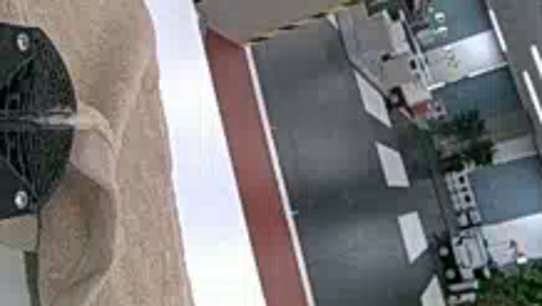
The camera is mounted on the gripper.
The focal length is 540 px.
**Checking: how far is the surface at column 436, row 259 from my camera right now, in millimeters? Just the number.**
8265

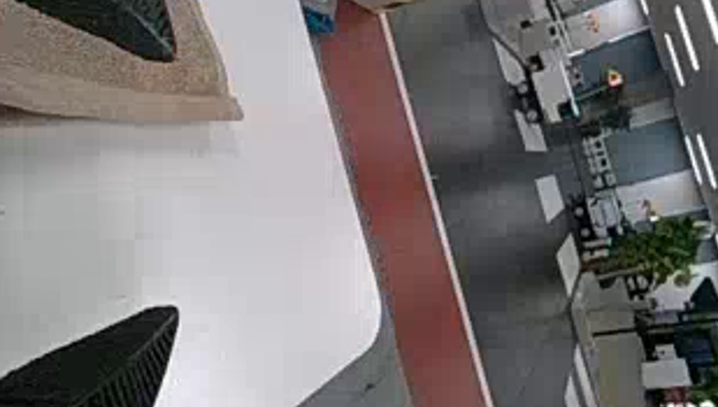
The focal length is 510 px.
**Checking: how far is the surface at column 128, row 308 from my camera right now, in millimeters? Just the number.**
234

